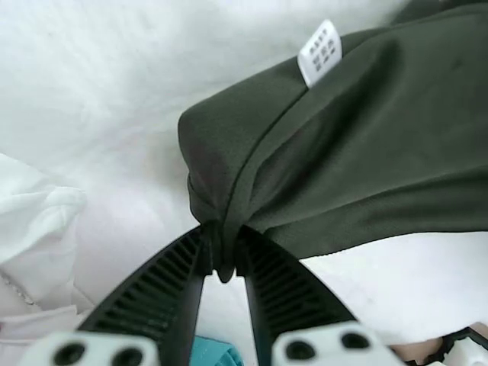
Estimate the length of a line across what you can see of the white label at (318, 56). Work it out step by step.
Actual size ≈ 2.0 cm
Opposite edges: (303, 76), (337, 33)
Size in the image = √((337 - 303)² + (76 - 33)²) = 55 px
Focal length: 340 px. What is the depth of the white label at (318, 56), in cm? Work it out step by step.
Depth = focal length × actual size / size in the image = 340 × 2.0 / 55 = 12.4 cm
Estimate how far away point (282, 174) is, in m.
0.153
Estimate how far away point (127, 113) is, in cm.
15.5
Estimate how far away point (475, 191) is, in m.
0.173
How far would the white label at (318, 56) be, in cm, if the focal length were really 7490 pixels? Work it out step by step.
Depth = focal length × actual size / size in the image = 7490 × 2.0 / 55 = 272.4 cm
